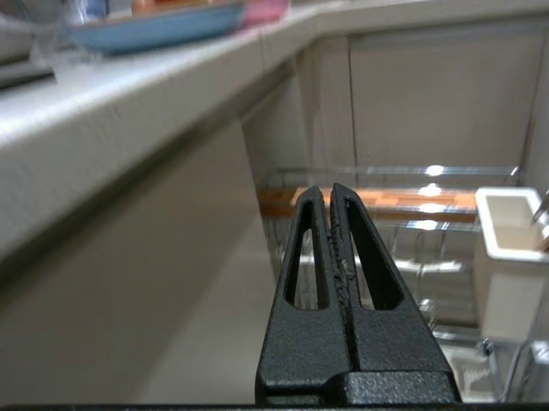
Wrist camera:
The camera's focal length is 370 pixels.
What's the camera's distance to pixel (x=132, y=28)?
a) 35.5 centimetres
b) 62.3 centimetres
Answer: a
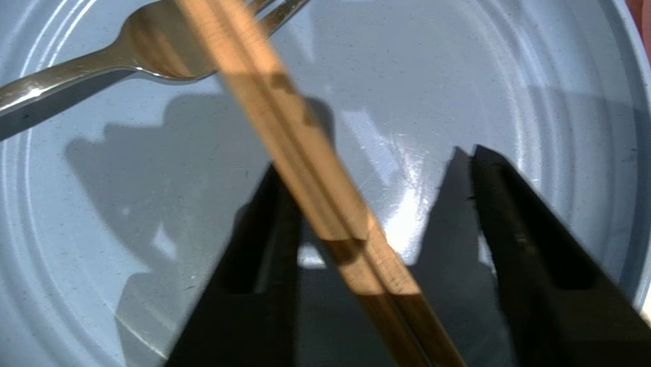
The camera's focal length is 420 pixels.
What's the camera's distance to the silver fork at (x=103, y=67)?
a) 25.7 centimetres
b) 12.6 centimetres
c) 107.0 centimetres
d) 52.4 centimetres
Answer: b
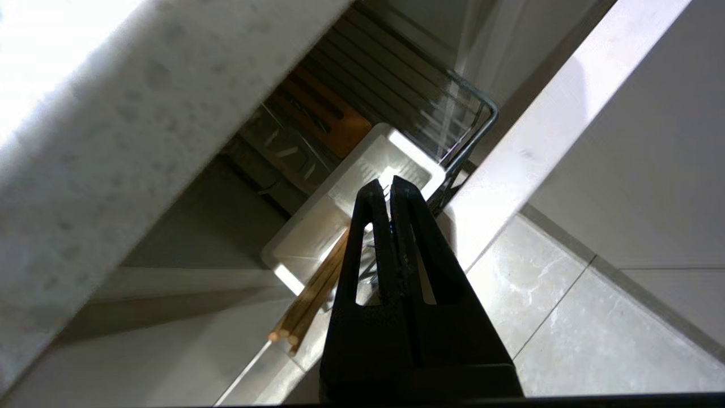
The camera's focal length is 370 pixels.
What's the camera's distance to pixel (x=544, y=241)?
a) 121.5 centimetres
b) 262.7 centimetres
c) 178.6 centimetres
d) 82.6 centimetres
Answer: d
